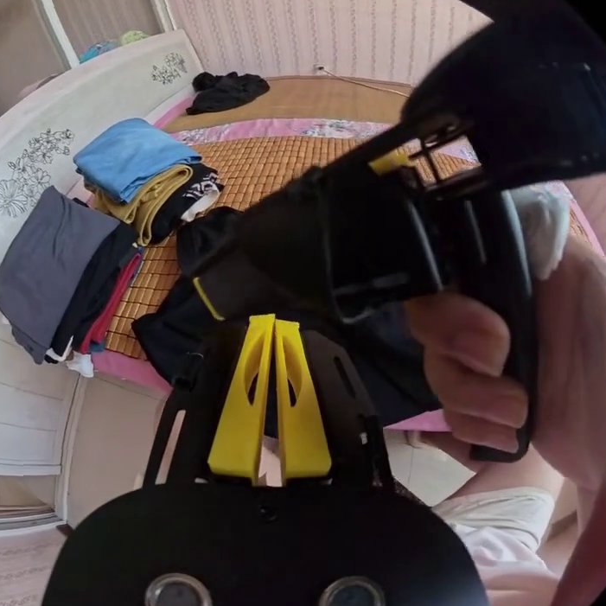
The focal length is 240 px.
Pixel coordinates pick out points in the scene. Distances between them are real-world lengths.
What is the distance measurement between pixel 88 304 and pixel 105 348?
0.141 metres

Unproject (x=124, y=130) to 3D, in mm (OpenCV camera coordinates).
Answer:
(-513, -534, 498)

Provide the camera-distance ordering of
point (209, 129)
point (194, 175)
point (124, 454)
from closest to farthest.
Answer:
point (194, 175), point (124, 454), point (209, 129)

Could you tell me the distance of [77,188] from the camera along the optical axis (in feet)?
2.335

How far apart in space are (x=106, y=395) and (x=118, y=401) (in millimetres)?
95

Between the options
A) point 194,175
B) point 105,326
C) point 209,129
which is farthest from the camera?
point 209,129

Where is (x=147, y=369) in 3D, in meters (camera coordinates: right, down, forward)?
(-0.347, 0.146, 0.461)

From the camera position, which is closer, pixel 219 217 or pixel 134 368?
pixel 134 368

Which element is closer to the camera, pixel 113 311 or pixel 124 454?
pixel 113 311

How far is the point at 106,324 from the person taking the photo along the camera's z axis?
46.8cm

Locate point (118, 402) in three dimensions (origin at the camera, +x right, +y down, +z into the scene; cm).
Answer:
(-92.2, 49.2, 93.0)

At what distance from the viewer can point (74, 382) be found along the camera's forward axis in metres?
0.894

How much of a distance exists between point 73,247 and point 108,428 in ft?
3.318

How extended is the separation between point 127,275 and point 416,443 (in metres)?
1.145

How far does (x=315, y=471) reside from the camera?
0.059 meters

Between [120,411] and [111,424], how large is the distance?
94mm

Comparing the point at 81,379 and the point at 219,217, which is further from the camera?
the point at 81,379

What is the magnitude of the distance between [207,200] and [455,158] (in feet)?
3.242

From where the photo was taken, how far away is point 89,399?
917 mm

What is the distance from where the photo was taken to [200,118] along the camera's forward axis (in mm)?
1105

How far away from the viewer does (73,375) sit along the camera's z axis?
0.890 meters

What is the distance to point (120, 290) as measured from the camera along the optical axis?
1.638 ft

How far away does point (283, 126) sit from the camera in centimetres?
94.1
